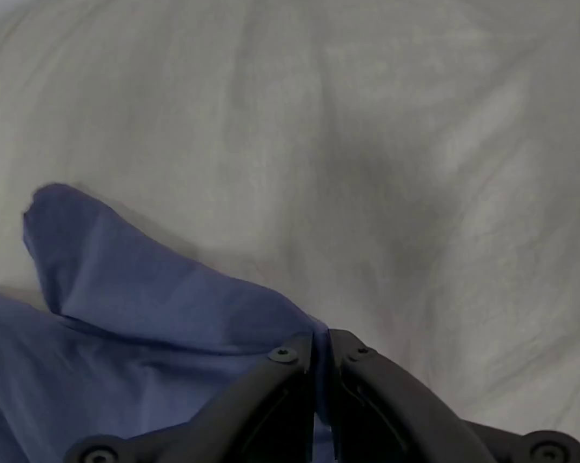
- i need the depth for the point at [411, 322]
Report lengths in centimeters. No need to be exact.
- 14 centimeters.
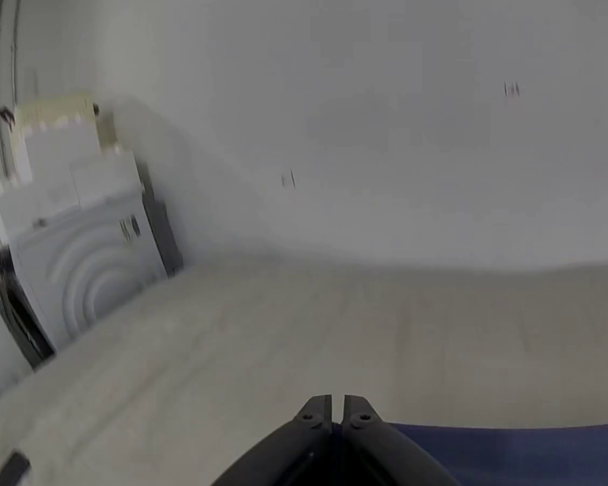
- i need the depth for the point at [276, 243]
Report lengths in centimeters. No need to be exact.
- 103 centimeters.
